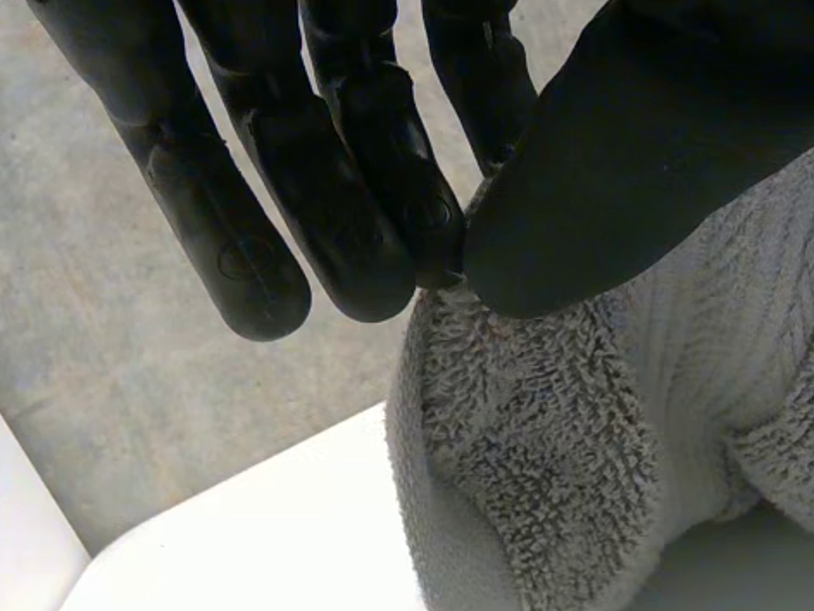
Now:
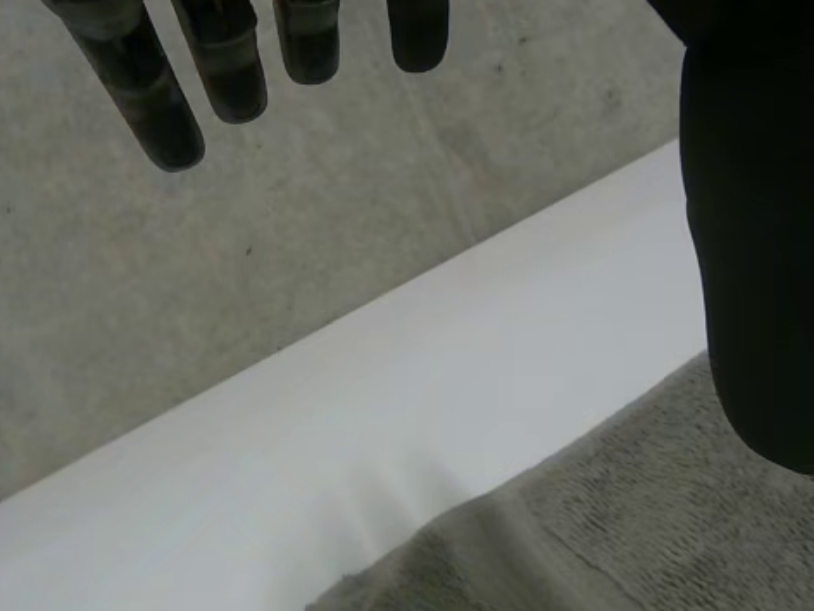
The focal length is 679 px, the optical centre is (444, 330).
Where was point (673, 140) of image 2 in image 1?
out of view
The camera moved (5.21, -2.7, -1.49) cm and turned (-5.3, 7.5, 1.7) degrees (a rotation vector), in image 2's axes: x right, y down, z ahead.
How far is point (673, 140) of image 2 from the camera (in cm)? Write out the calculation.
Same point in image 1: out of view, so can't triangulate
Depth by eye ≈ 77.1 cm
